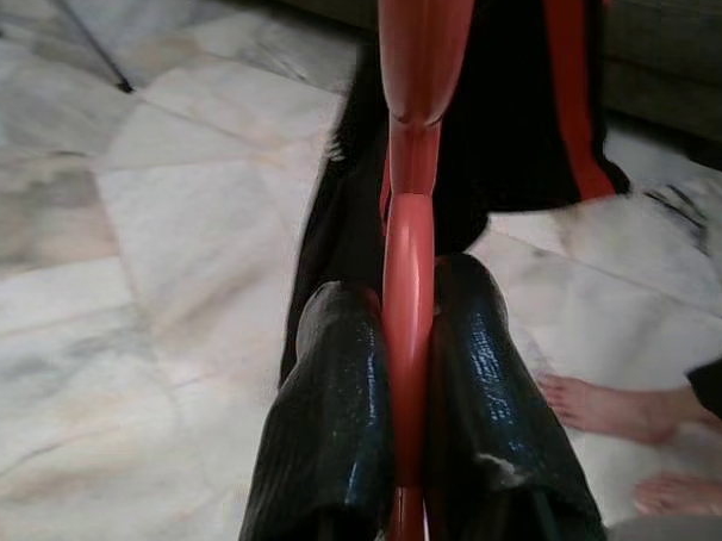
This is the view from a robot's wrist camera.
<question>What is the distance between the camera and the surface at (402, 534)? I need it in millimeters. Answer in JSON.</question>
<answer>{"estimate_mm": 71}</answer>
<question>Which sits in front relative to the camera, the red stem located at (410, 262) or the surface at (64, 393)? Answer in JSON.</question>
<answer>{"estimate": "red stem located at (410, 262)"}</answer>
<question>Would you say the surface at (76, 455) sits under 1000 millimetres away from the camera? Answer in JSON.</question>
<answer>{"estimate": true}</answer>
<question>The surface at (80, 257) vs the surface at (379, 334), which is nearer the lens? Answer in JSON.</question>
<answer>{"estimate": "surface at (379, 334)"}</answer>
<question>Estimate the distance that separates the surface at (64, 393) and the red stem located at (410, 262). I need it in millimeters. Answer in JSON.</question>
<answer>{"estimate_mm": 873}</answer>
<question>Camera-to-surface at (98, 261) range? I need it in millimeters. Answer in JSON.</question>
<answer>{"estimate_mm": 899}</answer>
